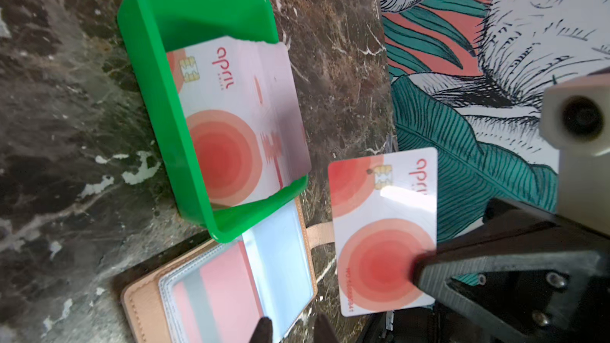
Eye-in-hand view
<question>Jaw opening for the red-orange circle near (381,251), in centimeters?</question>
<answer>3.7 cm</answer>
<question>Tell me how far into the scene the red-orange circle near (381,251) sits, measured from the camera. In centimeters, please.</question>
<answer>13.0 cm</answer>
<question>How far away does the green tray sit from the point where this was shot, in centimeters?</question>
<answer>14.8 cm</answer>
